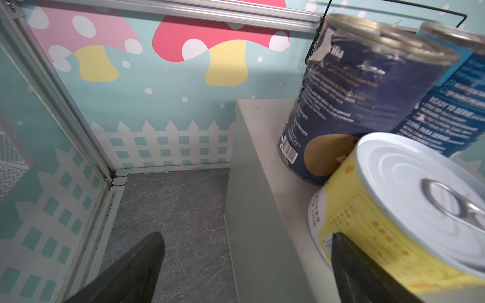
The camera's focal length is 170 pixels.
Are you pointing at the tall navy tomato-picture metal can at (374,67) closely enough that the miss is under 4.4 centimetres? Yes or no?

no

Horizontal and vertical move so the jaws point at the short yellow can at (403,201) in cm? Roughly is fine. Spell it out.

seven centimetres right / three centimetres up

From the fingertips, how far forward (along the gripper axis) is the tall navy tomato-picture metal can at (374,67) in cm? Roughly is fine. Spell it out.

three centimetres

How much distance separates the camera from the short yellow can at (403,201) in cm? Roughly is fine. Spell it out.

eight centimetres

